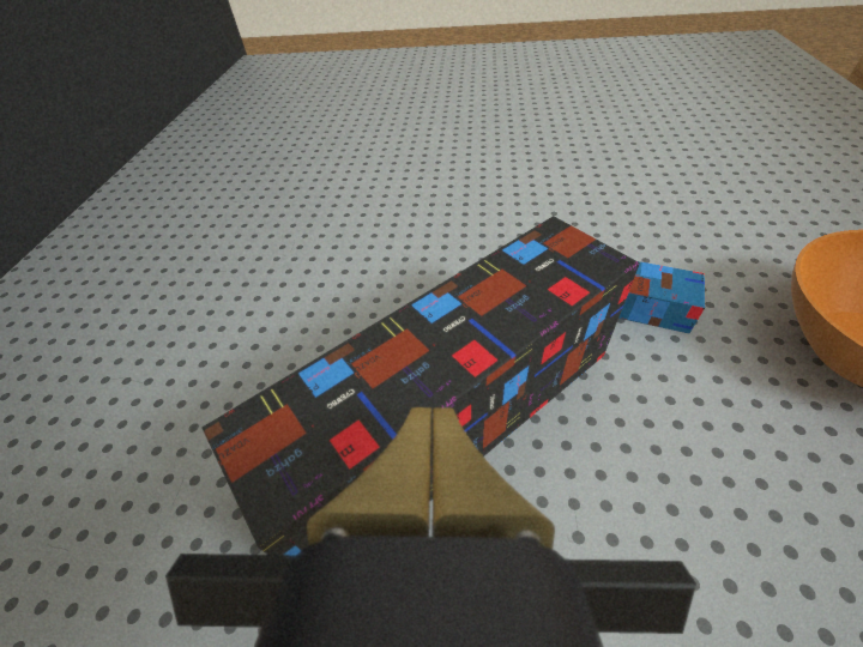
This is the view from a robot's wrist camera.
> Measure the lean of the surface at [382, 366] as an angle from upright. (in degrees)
90
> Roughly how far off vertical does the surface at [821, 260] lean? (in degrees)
27
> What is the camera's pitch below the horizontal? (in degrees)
48
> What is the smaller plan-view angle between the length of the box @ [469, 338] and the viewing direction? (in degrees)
56
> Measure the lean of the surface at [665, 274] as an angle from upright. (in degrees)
90
